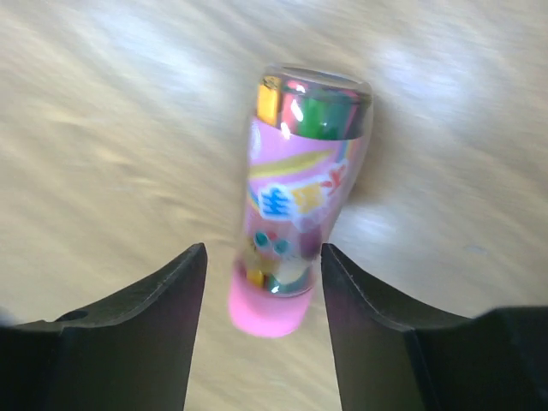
> Depth estimate for pixel (x=502, y=62), please.
A: 6.6 cm
B: 27.3 cm
C: 55.7 cm
D: 13.4 cm
D
> Measured from the camera, is pixel (x=460, y=35) farther than pixel (x=54, y=78)?
A: Yes
B: No
B
> For pixel (x=392, y=242) and the pink patterned tube located at (x=295, y=205), whose distance to the camera is larger?
A: the pink patterned tube located at (x=295, y=205)
B: pixel (x=392, y=242)
B
